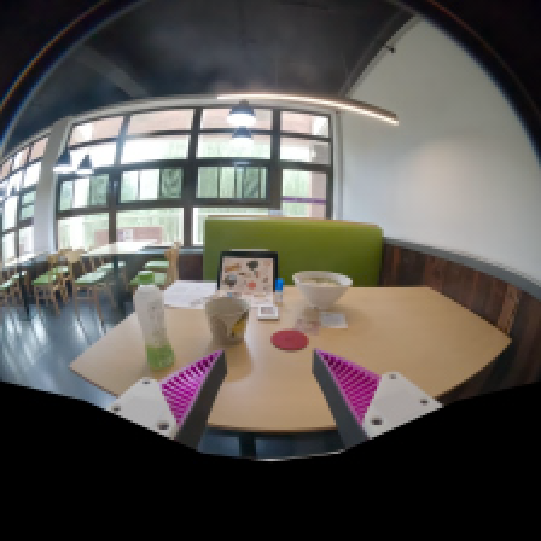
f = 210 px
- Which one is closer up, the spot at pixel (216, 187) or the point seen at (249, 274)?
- The point seen at (249, 274).
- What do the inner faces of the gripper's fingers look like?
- Magenta with rows of ridges
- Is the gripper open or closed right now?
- The gripper is open, with a clear gap between its two fingers.
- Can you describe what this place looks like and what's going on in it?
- It looks like a casual dining area with wooden tables, chairs and a wide bank of windows. In front of the camera is a light wood table holding several items, including containers, papers and a dark-framed object covered in stickers or pictures. A padded bench stands behind the table, and pendant lamps hang from the dark ceiling.
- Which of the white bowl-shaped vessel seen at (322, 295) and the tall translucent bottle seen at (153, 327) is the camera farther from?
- The white bowl-shaped vessel.
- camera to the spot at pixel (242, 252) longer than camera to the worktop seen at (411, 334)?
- Yes.
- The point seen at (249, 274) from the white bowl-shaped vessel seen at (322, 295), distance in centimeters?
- 34.6 cm.
